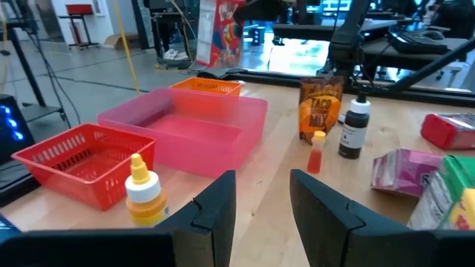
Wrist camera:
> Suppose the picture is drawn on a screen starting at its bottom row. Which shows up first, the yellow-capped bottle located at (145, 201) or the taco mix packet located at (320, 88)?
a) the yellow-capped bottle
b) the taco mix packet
a
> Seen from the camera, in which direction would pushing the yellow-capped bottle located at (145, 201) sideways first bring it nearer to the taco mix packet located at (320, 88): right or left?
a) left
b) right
b
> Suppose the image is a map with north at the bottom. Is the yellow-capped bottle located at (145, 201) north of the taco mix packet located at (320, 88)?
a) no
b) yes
b
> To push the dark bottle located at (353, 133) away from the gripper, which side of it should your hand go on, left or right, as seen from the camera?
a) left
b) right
a
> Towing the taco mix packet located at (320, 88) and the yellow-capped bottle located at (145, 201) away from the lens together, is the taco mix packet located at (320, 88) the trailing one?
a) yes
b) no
b
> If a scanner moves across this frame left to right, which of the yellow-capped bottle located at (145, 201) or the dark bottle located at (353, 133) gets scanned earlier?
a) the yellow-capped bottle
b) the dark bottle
a
